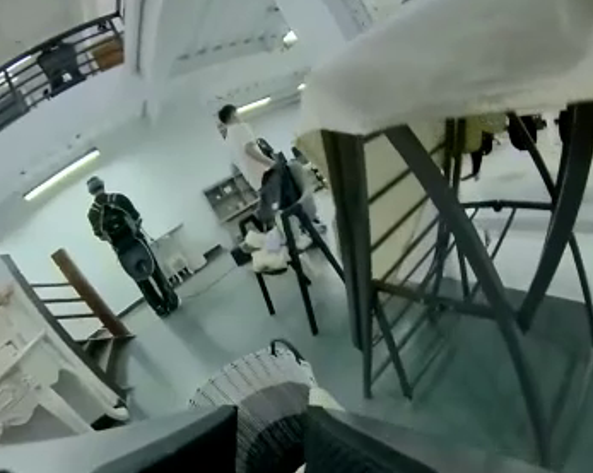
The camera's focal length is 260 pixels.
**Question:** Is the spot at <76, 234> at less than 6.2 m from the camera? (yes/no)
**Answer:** yes

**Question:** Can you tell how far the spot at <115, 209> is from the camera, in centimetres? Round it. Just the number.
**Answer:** 235

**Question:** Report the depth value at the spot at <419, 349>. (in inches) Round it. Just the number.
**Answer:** 36

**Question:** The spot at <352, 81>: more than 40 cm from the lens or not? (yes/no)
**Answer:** no

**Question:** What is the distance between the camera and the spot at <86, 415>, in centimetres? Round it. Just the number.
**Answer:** 105

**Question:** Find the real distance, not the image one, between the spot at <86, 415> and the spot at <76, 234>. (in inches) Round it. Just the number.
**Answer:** 126

